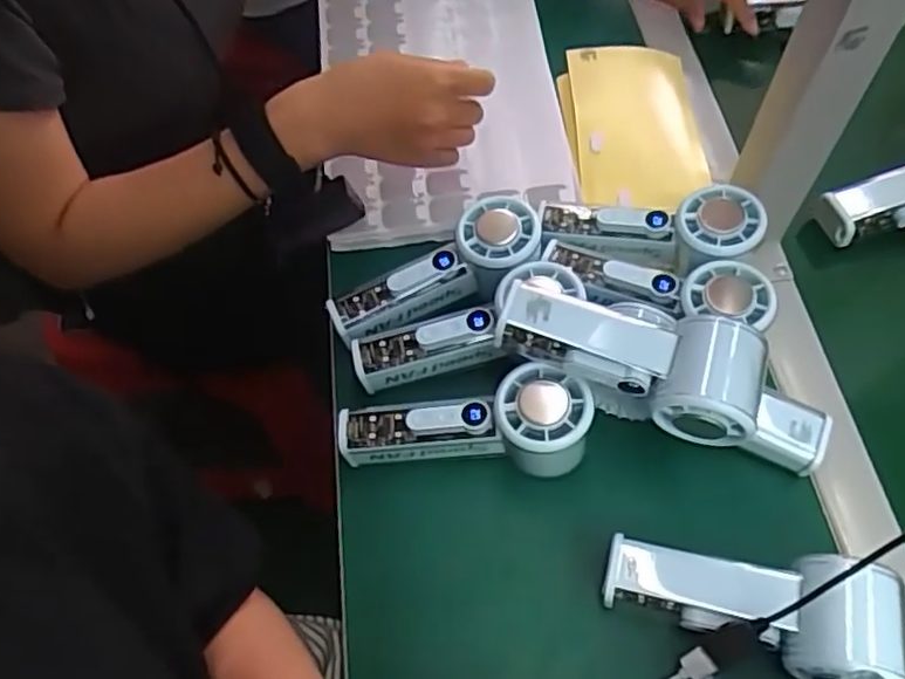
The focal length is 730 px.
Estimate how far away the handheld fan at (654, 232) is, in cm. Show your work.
Edge pixels: (544, 238), (767, 215)
True size ~ 15.4 cm
Size in the image = sqrt((767 - 544)**2 + (238 - 215)**2) = 224 px
Distance = focal length * true size / size in the image = 730 * 15.4 / 224 = 50.2 cm
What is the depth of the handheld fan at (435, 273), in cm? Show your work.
Edge pixels: (337, 332), (536, 212)
True size ~ 15.7 cm
Size in the image = sqrt((536 - 337)**2 + (332 - 212)**2) = 232 px
Distance = focal length * true size / size in the image = 730 * 15.7 / 232 = 49.4 cm
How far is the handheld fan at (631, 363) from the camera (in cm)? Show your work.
Edge pixels: (495, 340), (764, 387)
True size ~ 15.8 cm
Size in the image = sqrt((764 - 495)**2 + (387 - 340)**2) = 273 px
Distance = focal length * true size / size in the image = 730 * 15.8 / 273 = 42.2 cm
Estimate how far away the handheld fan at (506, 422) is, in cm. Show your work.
Edge pixels: (338, 413), (591, 426)
True size ~ 15.5 cm
Size in the image = sqrt((591 - 338)**2 + (426 - 413)**2) = 253 px
Distance = focal length * true size / size in the image = 730 * 15.5 / 253 = 44.7 cm
